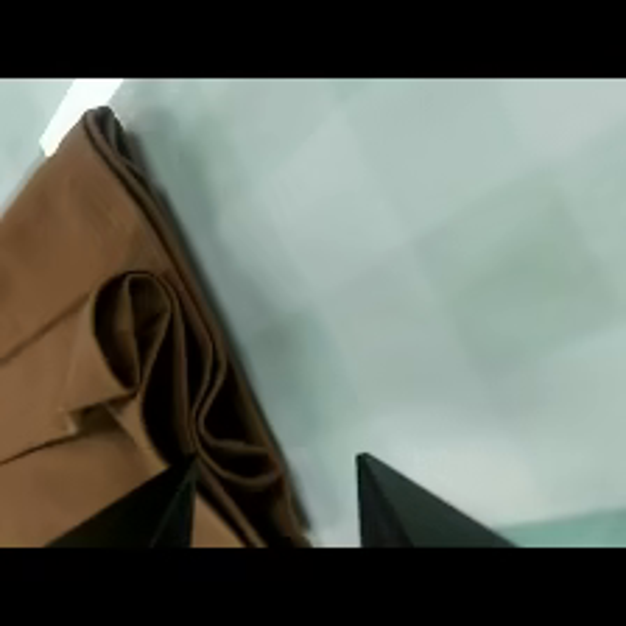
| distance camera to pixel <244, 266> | 221 millimeters |
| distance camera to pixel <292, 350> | 219 millimeters |
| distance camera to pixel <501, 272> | 162 millimeters |
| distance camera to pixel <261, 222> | 210 millimeters |
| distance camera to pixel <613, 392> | 154 millimeters |
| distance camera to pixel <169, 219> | 237 millimeters |
